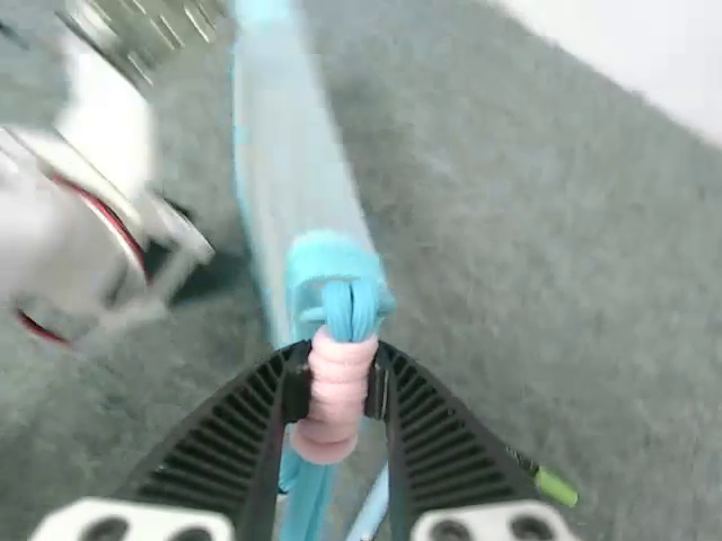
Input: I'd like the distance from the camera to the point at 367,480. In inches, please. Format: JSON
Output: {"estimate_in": 11.5}
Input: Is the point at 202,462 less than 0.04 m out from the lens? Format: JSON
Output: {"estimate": false}
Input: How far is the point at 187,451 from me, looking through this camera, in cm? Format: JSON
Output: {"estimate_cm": 8.9}
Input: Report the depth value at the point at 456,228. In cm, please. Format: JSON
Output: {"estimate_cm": 33.1}
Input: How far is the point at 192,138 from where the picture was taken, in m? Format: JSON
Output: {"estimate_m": 0.333}
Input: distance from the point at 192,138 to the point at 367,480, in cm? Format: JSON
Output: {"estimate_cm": 24.0}
